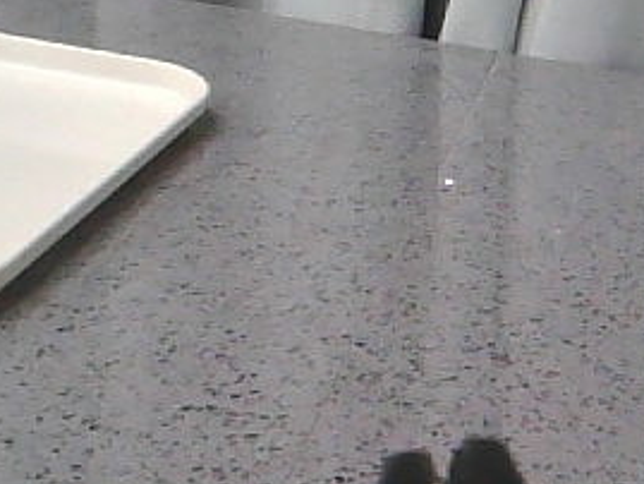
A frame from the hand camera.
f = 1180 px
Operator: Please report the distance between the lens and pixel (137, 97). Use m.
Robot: It's roughly 0.494 m from the lens.
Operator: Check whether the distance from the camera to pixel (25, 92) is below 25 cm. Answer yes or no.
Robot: no
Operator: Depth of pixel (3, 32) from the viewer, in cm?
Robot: I'd estimate 57.0 cm.
